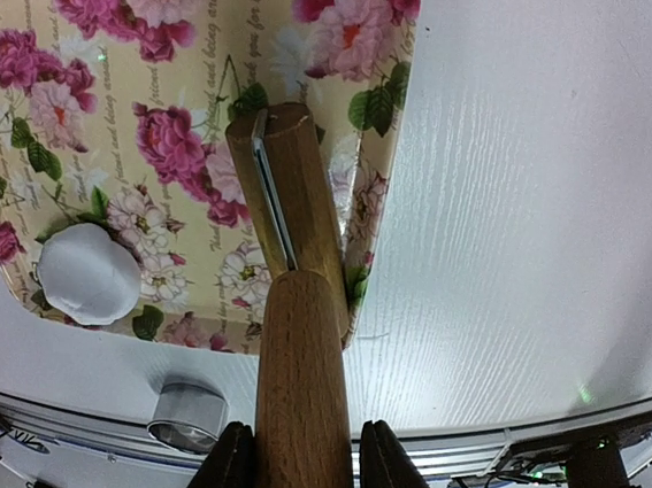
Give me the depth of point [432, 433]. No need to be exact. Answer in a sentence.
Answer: Along the camera's viewing axis, point [432, 433] is 309 mm out.
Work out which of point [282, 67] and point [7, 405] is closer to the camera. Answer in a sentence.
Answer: Of the two, point [282, 67] and point [7, 405], the one nearest the camera is point [282, 67].
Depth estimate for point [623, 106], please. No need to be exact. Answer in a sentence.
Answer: Point [623, 106] has a depth from the camera of 130 mm.
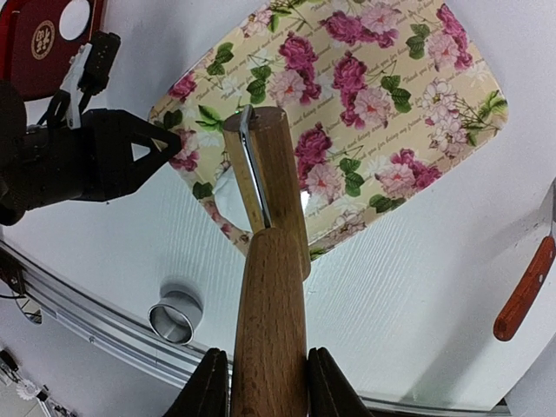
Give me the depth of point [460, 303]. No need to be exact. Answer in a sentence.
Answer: Along the camera's viewing axis, point [460, 303] is 282 mm out.
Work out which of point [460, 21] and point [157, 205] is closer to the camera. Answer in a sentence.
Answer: Of the two, point [460, 21] and point [157, 205], the one nearest the camera is point [460, 21].
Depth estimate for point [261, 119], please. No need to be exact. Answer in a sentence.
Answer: Point [261, 119] has a depth from the camera of 125 mm.
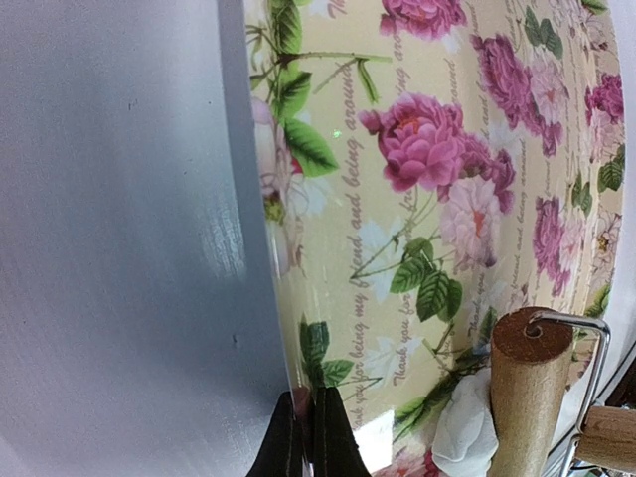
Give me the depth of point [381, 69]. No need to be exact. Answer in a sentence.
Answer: Along the camera's viewing axis, point [381, 69] is 82 mm out.
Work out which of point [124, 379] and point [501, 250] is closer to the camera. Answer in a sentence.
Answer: Of the two, point [124, 379] and point [501, 250], the one nearest the camera is point [124, 379].
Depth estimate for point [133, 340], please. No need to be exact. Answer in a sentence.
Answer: Point [133, 340] has a depth from the camera of 78 mm.
